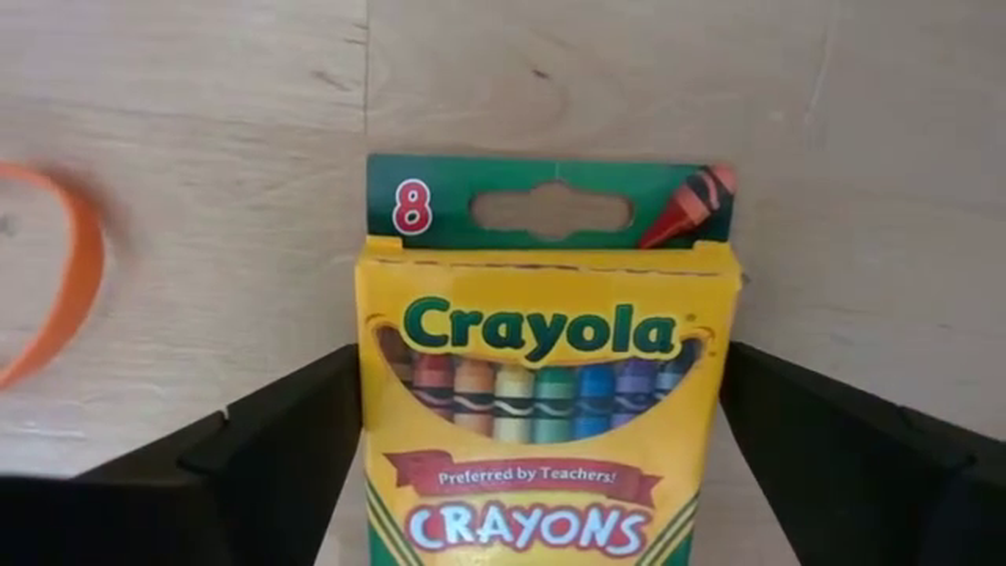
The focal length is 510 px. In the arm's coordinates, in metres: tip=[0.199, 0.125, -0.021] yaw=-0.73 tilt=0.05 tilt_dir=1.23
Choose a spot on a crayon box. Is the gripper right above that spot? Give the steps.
Crayon box: at (543, 340)
Where the gripper would land: (550, 366)
Error right in the picture ≈ -0.002 m
Error up in the picture ≈ 0.011 m
Picture right, in the arm's axes = (cos(yaw), sin(yaw)) = (cos(-0.73), sin(-0.73)) = (0.745, -0.667)
Picture up, in the arm's axes = (-sin(yaw), cos(yaw)) = (0.667, 0.745)
Move = error right × picture right + error up × picture up = -0.002 × (0.745, -0.667) + 0.011 × (0.667, 0.745) = (0.006, 0.010) m
Goal = tip + move = (0.199, 0.125) + (0.006, 0.010) = (0.205, 0.135) m
Length of the move = √(0.006² + 0.010²) = 0.012 m
Lined up (within 0.02 m)? 0.012 < 0.02, so yes
